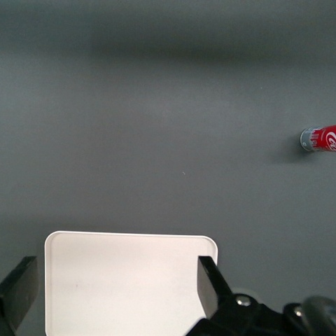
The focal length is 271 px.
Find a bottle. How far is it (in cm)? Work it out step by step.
Location: (327, 137)
Edge pixels: (326, 127), (326, 150)
Span in pixels = 150 - 127 = 23 px
Actual span: about 4.5 cm
Distance = focal length * actual span / span in pixels = 271 * 4.5 / 23 = 53.0 cm
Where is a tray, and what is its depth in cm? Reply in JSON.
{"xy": [130, 280], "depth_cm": 59.9}
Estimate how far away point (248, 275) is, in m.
0.600
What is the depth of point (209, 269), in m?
0.122
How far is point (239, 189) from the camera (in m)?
0.583
